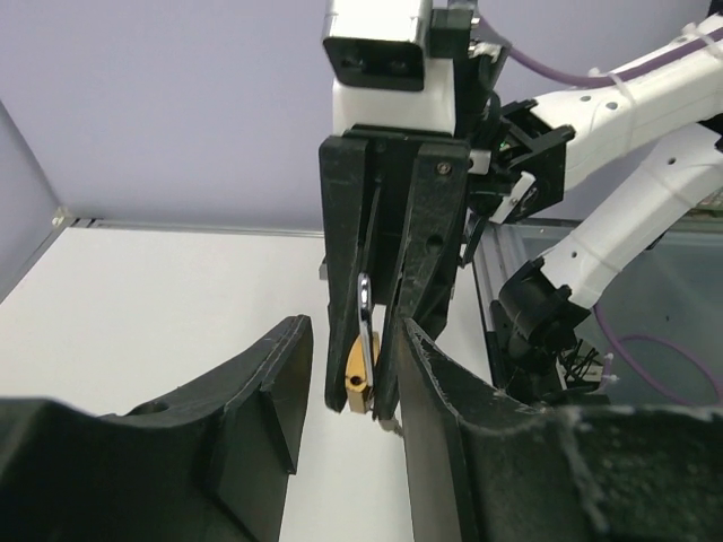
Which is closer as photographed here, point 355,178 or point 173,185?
point 355,178

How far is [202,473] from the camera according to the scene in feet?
0.191

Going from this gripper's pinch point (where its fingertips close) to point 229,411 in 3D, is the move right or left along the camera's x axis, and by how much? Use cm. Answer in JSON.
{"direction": "left", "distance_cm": 1.7}

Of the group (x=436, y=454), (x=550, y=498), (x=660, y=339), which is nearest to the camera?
(x=550, y=498)

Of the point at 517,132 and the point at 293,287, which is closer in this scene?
the point at 517,132

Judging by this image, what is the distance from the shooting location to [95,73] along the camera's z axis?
0.641 m

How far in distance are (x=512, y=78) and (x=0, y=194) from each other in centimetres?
79.5

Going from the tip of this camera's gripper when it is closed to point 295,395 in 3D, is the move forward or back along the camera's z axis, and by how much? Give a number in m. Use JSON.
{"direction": "back", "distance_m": 0.025}

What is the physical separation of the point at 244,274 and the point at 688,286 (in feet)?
2.294

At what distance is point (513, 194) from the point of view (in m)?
0.299

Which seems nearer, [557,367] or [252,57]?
[557,367]

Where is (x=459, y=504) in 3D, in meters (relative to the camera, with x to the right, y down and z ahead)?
(0.013, 0.031, 0.060)

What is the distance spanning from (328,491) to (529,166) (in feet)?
1.228

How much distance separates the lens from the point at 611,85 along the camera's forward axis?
1.070 ft

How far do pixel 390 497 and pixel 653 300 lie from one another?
499 millimetres

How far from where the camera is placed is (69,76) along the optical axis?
645 millimetres

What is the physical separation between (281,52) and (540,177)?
1.500 ft

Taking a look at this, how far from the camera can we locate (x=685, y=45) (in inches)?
13.01

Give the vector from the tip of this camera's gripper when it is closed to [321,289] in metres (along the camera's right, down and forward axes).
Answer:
(-0.064, 0.005, 0.523)

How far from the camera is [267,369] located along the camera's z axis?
0.313 ft

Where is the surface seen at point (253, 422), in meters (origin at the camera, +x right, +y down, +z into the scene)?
(-0.021, 0.027, 0.082)

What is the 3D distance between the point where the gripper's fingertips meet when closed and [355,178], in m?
0.082

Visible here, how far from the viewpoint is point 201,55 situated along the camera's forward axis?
617mm

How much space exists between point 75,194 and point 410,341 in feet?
2.923

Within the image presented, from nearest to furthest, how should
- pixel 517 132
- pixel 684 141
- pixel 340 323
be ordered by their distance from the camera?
pixel 340 323 → pixel 517 132 → pixel 684 141

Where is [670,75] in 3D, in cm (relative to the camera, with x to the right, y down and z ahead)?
(22.2, -14.7, 32.0)

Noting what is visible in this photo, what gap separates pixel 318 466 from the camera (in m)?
0.480
